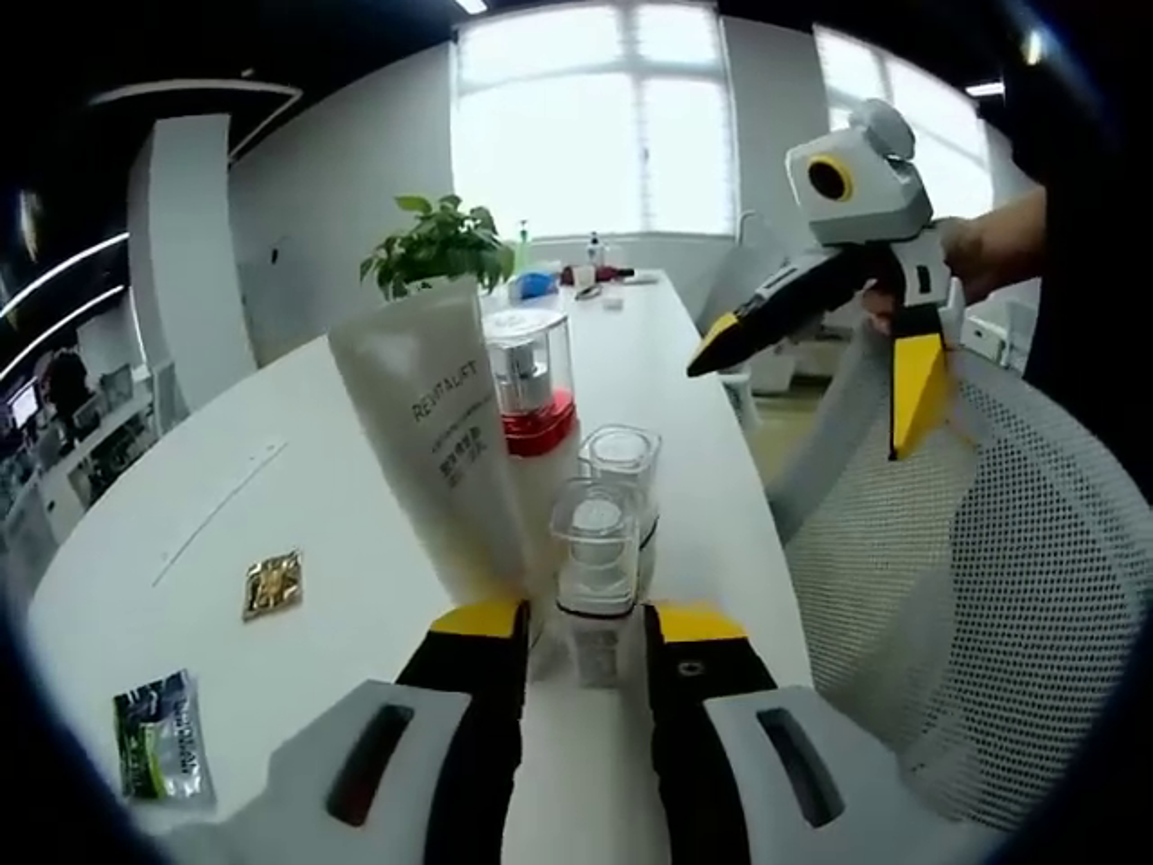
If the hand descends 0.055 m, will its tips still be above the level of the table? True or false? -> true
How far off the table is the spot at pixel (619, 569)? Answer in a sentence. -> The spot at pixel (619, 569) is 0.103 m above the table.
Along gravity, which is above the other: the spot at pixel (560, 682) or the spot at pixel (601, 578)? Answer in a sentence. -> Of the spot at pixel (560, 682) and the spot at pixel (601, 578), the spot at pixel (601, 578) is higher.
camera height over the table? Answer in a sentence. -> The camera is 0.201 m above the table.
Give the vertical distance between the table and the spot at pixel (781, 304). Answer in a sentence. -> Measured up from the table, the spot at pixel (781, 304) is at 0.160 m.
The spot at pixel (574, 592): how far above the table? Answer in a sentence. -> Relative to the table, the height of the spot at pixel (574, 592) is 0.095 m.
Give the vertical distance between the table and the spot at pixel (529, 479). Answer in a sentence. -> Relative to the table, the height of the spot at pixel (529, 479) is 0.114 m.
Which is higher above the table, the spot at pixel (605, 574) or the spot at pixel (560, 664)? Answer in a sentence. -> Of the spot at pixel (605, 574) and the spot at pixel (560, 664), the spot at pixel (605, 574) is higher.
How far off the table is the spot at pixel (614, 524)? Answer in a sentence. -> Measured up from the table, the spot at pixel (614, 524) is at 0.120 m.
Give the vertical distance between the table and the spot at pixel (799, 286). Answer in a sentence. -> Measured up from the table, the spot at pixel (799, 286) is at 0.173 m.
